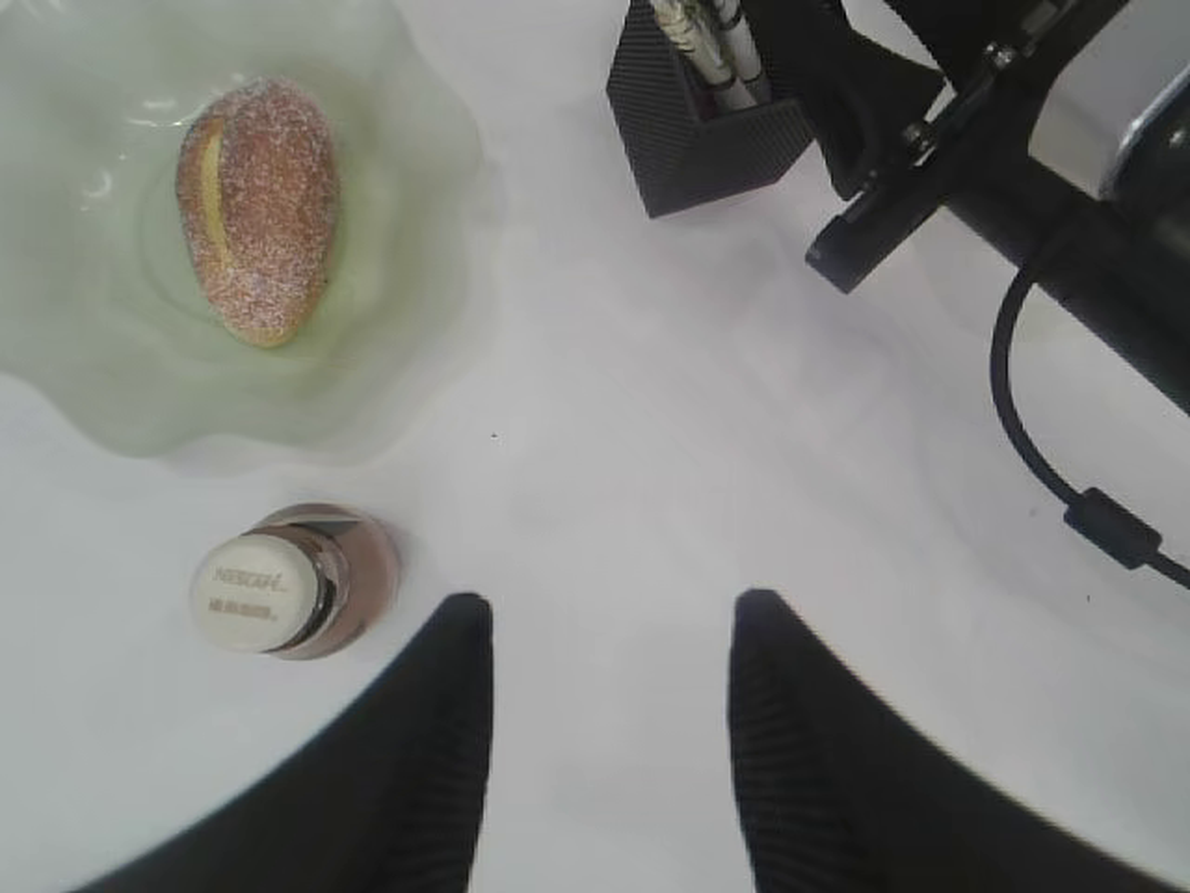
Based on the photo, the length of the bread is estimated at 4 inches.
